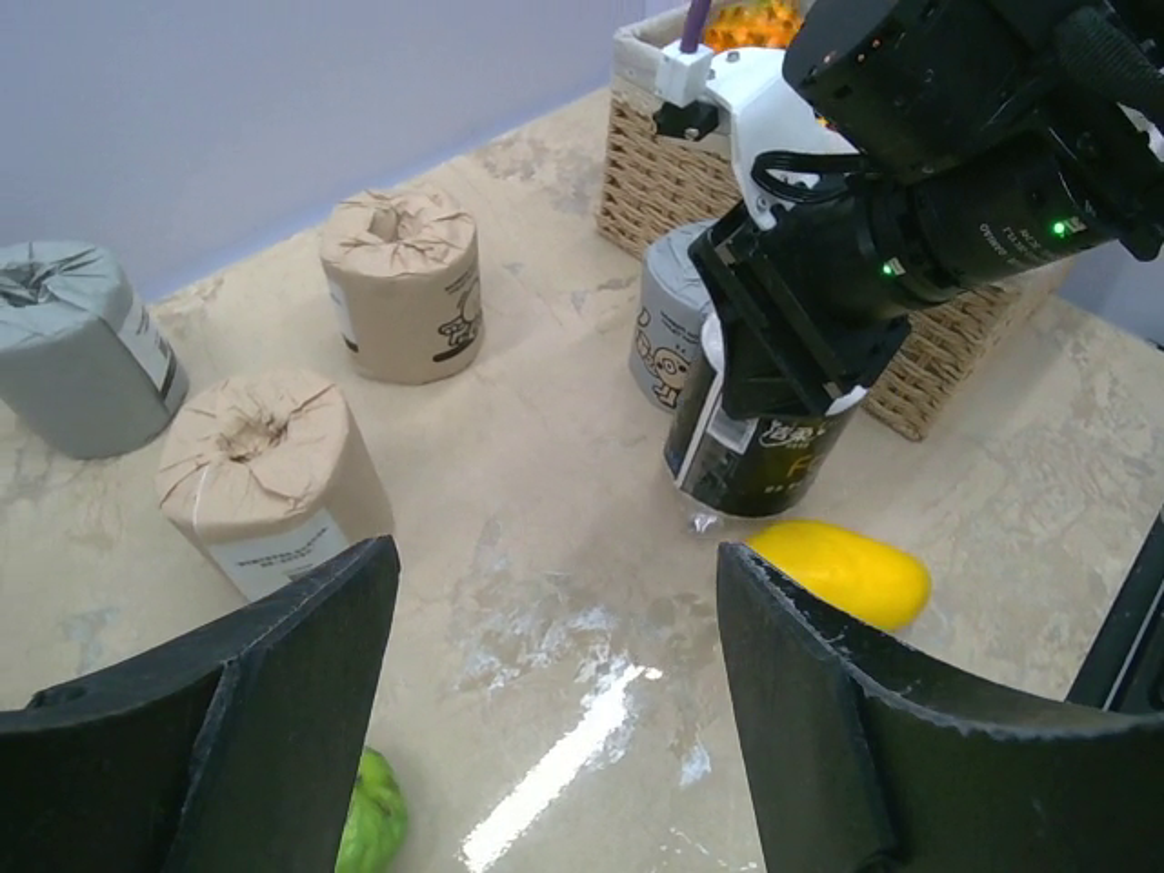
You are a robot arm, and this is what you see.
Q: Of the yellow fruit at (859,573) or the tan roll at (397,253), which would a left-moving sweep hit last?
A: the tan roll
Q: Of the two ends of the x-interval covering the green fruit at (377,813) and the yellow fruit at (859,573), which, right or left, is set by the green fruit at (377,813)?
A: left
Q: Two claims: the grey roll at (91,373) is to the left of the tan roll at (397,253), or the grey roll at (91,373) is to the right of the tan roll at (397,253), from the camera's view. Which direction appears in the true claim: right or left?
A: left
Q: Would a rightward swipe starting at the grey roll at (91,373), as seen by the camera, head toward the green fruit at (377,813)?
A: yes
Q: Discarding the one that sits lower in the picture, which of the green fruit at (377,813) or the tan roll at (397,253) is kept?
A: the tan roll
